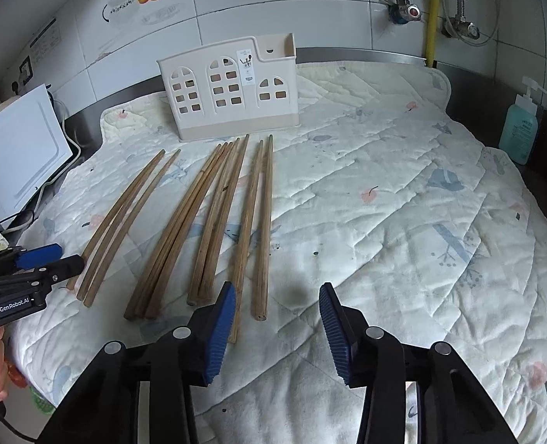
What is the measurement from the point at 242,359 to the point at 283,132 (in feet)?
0.944

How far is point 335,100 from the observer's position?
392mm

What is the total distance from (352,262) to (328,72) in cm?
37.0

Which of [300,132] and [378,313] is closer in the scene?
[378,313]

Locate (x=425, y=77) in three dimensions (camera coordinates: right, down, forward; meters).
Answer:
(0.289, -0.280, 0.326)

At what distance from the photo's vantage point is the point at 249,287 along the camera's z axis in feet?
0.486

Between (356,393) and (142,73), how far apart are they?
62.7 cm

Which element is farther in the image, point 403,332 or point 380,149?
point 380,149

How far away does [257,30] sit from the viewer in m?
0.346

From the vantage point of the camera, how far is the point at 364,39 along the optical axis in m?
0.333

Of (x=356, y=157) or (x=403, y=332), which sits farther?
(x=356, y=157)

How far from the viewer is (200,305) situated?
5.55 inches

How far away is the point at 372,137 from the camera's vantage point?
28.3 centimetres

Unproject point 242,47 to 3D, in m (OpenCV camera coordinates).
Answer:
(-0.040, -0.223, 0.242)

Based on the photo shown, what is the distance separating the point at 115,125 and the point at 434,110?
71.3 cm

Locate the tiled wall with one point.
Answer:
(315, 14)

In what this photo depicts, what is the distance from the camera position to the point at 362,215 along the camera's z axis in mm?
181

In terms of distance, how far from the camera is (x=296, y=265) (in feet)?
0.506
